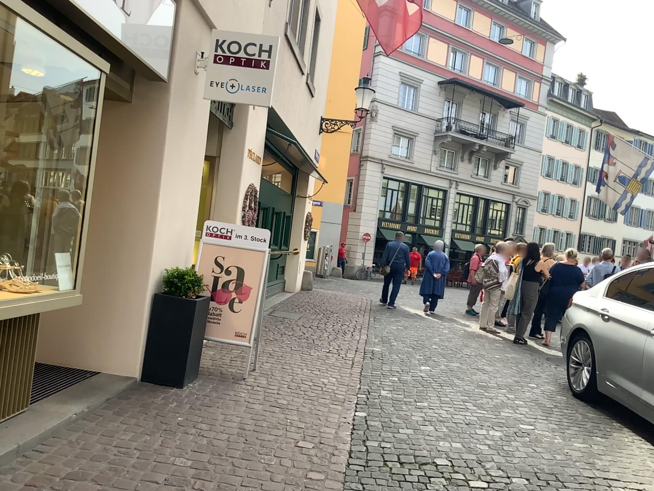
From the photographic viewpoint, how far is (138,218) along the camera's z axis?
4.27 m

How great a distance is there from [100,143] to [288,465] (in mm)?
2807

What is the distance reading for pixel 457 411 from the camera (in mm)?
4599

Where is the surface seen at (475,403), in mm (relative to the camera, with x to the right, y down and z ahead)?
(1312, 1389, 4847)

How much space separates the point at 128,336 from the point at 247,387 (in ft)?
3.44

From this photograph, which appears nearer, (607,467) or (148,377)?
(607,467)

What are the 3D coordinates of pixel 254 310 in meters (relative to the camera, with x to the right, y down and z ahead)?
(-0.65, 0.59, 4.94)

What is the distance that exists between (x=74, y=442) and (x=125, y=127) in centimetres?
239

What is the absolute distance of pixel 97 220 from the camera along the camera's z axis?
14.2 feet

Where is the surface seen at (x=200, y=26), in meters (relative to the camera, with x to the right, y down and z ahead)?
(-1.07, -1.84, 4.62)

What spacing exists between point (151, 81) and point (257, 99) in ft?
2.98

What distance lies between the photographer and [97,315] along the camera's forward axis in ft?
14.1

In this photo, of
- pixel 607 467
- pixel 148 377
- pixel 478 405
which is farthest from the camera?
pixel 478 405

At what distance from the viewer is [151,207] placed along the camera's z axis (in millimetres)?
4257

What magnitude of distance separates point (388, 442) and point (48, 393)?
234 centimetres

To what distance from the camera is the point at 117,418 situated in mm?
3505

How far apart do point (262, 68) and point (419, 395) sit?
3.22 metres

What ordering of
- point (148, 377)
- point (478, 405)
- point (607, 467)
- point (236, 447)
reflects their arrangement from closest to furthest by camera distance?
point (236, 447)
point (607, 467)
point (148, 377)
point (478, 405)

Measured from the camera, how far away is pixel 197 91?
4714 millimetres

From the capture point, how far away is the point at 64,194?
169 inches

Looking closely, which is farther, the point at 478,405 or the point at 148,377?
the point at 478,405

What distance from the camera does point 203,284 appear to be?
4.63m
